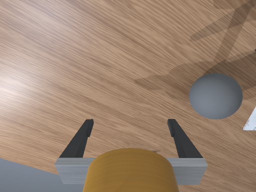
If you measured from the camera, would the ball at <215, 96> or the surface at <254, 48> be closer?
The ball at <215, 96> is nearer the lens.

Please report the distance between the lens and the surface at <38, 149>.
31.7 centimeters, roughly.

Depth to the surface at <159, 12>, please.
Roughly 18.7 centimeters from the viewpoint.

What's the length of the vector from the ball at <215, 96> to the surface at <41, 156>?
Close to 36.4 centimeters.

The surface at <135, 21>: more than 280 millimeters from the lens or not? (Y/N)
N.

